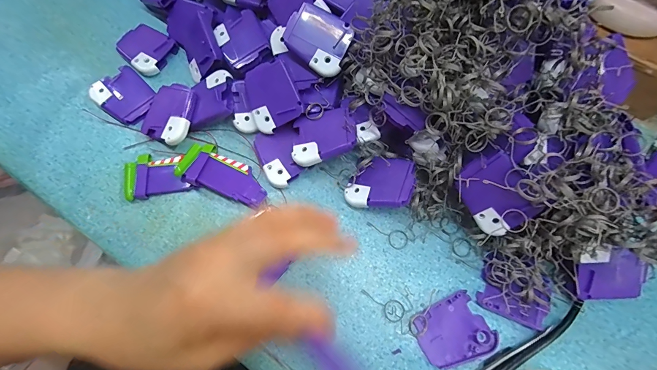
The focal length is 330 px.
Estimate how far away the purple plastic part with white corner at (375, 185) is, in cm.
30.7
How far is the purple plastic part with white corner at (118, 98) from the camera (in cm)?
35.3
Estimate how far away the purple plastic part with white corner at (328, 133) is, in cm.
31.2
